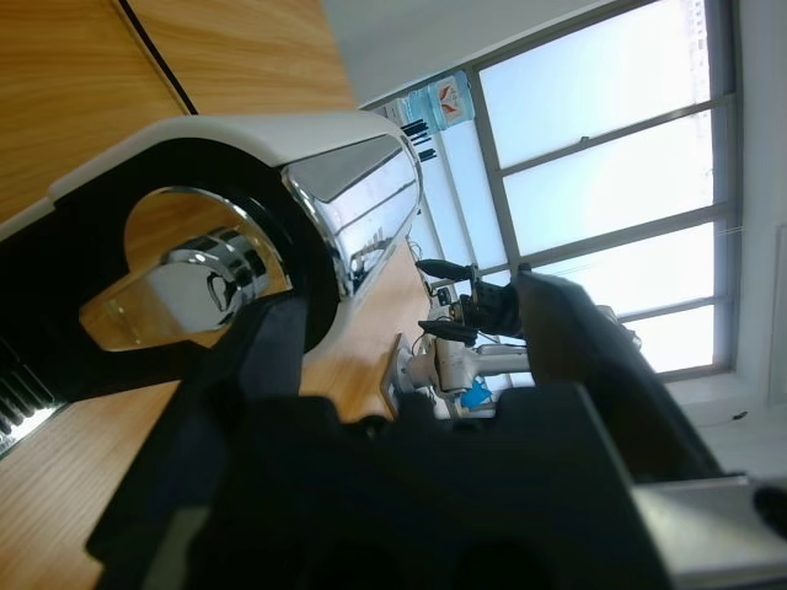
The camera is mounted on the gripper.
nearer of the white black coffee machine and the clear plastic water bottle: The white black coffee machine
